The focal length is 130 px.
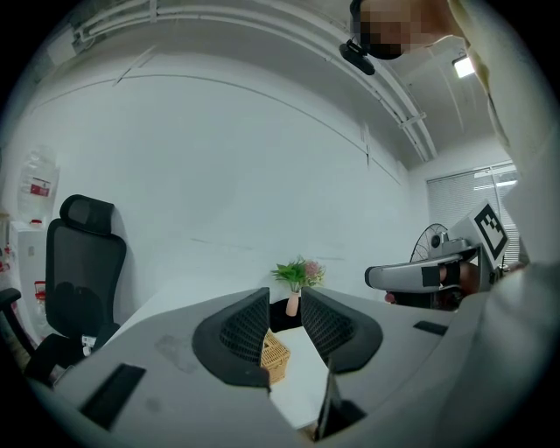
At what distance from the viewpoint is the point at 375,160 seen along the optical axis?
4.031 feet

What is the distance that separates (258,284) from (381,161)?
1.813 metres

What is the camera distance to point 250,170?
2.258 feet

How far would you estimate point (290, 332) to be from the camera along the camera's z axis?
45.0 centimetres

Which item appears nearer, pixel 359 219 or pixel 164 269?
pixel 164 269

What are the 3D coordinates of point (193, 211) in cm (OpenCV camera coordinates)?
(-42.3, -5.7, 56.4)

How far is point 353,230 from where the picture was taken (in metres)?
0.976

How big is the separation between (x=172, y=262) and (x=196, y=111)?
85.6 cm

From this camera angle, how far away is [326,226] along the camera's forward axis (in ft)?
2.838

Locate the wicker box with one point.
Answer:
(274,358)

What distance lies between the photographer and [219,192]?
24.28 inches

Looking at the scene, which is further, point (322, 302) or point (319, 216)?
point (319, 216)

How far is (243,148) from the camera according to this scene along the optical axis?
0.677 m

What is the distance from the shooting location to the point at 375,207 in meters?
1.131

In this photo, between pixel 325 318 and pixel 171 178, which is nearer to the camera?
pixel 325 318

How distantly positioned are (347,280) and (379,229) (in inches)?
24.79

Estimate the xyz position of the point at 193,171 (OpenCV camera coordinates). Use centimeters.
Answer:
(-44.4, -25.9, 56.9)

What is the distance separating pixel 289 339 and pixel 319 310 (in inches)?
19.83
